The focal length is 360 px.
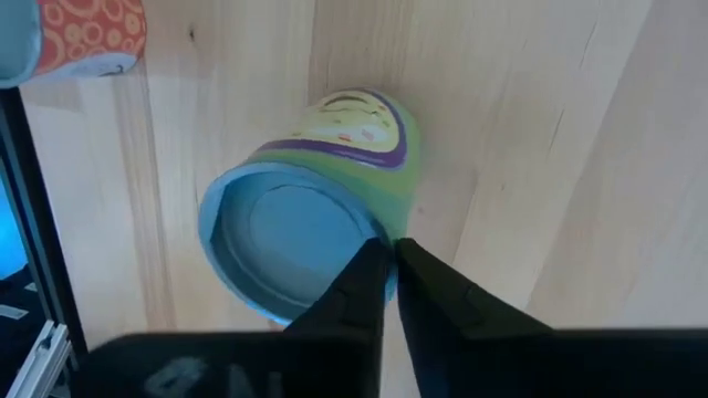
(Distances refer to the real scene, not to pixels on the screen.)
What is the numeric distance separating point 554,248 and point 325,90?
5.76 inches

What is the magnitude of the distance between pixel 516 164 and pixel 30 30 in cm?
21.9

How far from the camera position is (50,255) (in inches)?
10.80

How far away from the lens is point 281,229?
4.62 inches

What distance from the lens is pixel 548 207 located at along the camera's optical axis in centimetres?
18.2

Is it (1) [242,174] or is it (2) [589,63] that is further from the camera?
(2) [589,63]

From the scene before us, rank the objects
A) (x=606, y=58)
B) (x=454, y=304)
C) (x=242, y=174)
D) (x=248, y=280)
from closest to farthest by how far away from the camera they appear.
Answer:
(x=454, y=304)
(x=242, y=174)
(x=248, y=280)
(x=606, y=58)

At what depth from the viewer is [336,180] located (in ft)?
0.322

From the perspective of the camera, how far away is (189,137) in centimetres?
20.9

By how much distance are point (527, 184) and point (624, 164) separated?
0.141ft

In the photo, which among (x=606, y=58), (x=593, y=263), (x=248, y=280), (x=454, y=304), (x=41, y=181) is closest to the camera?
(x=454, y=304)

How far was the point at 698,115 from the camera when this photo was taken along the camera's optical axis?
0.153 meters

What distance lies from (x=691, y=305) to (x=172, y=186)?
30.1 centimetres

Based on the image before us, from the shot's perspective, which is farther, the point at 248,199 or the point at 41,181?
the point at 41,181

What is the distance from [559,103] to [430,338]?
13.8 centimetres

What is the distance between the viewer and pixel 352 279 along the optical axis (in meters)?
0.077

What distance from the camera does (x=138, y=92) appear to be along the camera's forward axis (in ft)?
0.673

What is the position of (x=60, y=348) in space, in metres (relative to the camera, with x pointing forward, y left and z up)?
(0.303, 0.250, -0.130)

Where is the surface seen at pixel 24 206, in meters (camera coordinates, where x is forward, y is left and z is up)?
(0.254, 0.235, -0.006)

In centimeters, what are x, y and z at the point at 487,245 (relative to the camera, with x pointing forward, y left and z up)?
(19.7, -7.4, -2.7)

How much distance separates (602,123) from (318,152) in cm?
13.9

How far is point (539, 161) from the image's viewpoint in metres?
0.174

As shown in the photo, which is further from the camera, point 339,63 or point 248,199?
point 339,63
